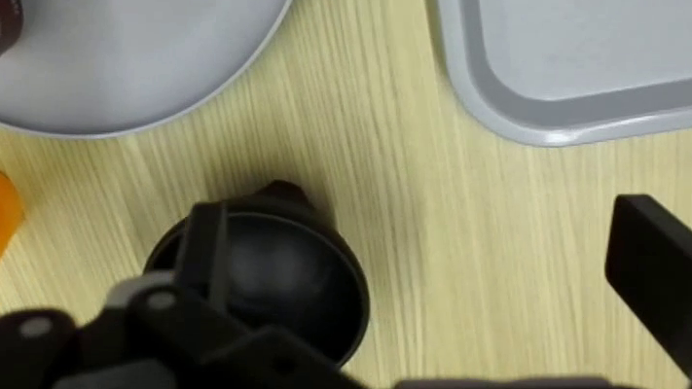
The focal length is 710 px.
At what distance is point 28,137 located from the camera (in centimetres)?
39.6

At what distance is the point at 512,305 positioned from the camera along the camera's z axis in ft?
1.456

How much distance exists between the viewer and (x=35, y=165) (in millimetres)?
404

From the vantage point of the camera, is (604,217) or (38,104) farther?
(604,217)

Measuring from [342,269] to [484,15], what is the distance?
148 mm

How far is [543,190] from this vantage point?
404 mm

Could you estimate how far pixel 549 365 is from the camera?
466mm

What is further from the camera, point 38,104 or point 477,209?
point 477,209

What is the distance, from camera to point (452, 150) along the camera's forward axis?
39.3 cm

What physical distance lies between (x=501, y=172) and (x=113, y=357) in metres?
0.314

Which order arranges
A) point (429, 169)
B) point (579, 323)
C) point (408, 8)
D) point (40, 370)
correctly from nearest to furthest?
point (40, 370)
point (408, 8)
point (429, 169)
point (579, 323)

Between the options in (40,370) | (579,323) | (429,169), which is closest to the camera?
(40,370)

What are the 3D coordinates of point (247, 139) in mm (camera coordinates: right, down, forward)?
(-55, -31, 393)

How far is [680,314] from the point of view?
141 mm

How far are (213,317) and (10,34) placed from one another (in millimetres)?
291

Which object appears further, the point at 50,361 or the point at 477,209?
the point at 477,209

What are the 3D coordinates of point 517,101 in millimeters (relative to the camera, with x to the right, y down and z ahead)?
(87, -48, 375)

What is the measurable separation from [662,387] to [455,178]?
0.656 ft

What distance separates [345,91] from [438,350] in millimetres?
184

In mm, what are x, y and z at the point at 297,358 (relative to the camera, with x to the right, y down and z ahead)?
(-7, 22, 96)

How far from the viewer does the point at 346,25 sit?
36.0 centimetres

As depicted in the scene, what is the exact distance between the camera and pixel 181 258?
130 mm

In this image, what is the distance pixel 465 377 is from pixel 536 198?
13.4 centimetres
